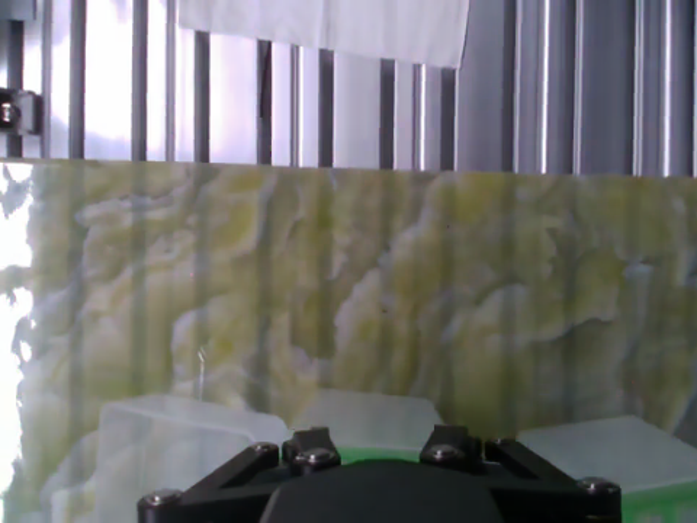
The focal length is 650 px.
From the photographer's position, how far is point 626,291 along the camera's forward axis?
0.416 m

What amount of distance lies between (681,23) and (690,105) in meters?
0.053

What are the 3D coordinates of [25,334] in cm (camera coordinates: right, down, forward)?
(-20.5, 4.7, 43.5)

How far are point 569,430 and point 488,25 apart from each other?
26.6 cm

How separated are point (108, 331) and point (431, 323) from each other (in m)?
0.207

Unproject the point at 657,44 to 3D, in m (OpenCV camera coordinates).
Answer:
(0.201, -0.142, 0.416)

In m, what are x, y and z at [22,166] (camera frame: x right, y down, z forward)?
(-0.207, -0.061, 0.433)

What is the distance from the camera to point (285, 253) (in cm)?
42.6

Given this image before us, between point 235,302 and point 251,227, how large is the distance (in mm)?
50

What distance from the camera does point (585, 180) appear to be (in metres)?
0.417

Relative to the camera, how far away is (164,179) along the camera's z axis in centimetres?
42.9

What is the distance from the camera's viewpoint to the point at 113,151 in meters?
0.432

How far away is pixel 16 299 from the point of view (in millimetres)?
435

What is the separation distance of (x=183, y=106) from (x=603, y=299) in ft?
0.979

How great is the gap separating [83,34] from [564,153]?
12.53 inches

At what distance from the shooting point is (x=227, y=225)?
428mm

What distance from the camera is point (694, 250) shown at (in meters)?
0.414

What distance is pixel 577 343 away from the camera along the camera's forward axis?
0.418 m
